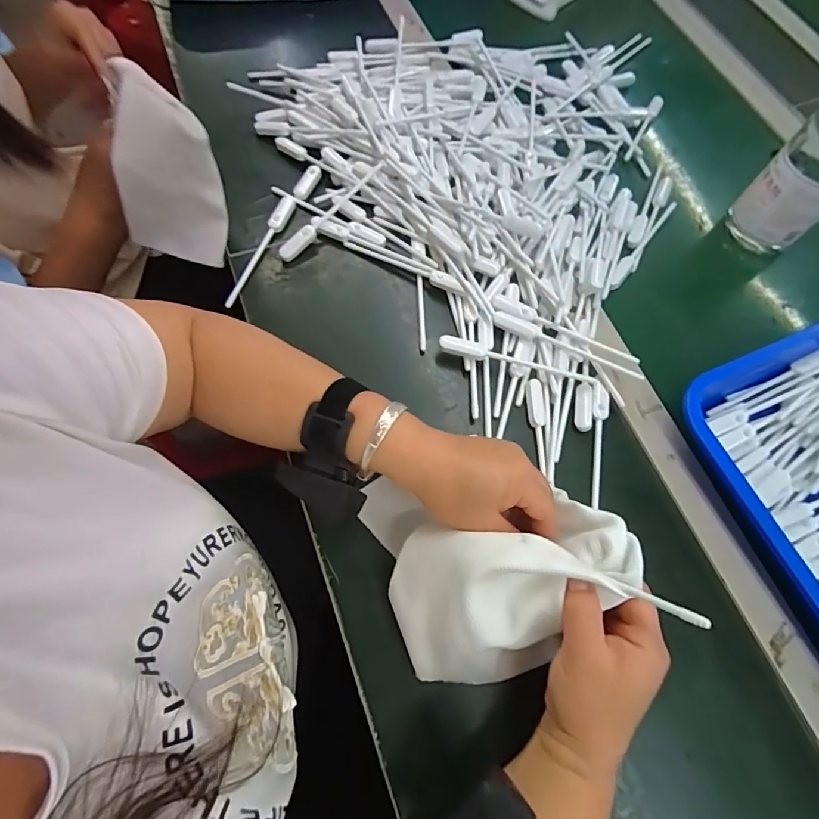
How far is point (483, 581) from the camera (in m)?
0.27
